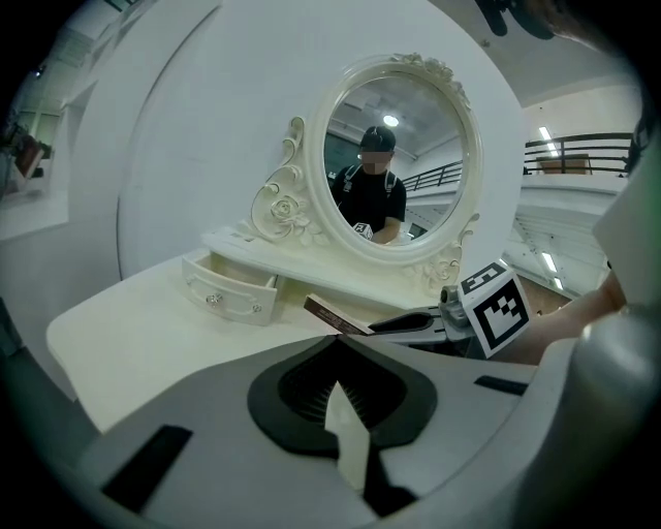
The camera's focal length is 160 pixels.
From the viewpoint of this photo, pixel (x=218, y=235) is 30 cm away.
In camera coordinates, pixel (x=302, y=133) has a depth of 31 cm.
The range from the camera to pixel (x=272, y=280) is 27 cm.
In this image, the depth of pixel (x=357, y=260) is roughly 42 cm.
